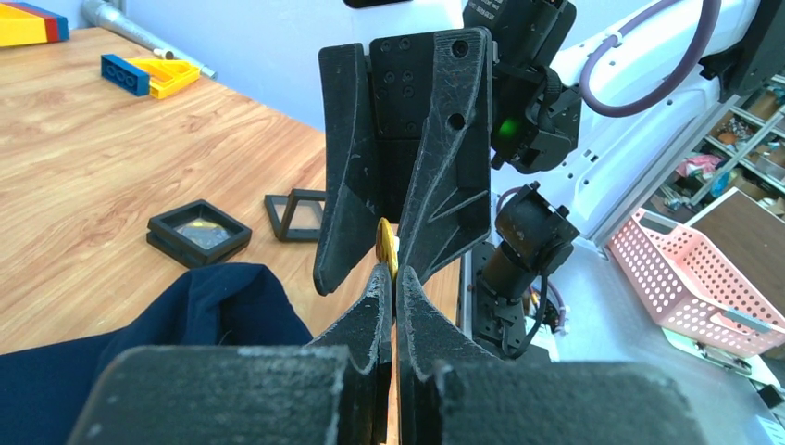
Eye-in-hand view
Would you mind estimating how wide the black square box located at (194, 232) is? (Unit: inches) 2.9 inches
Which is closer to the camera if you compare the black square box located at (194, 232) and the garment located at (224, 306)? The garment
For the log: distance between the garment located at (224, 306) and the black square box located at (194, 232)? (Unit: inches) 7.0 inches
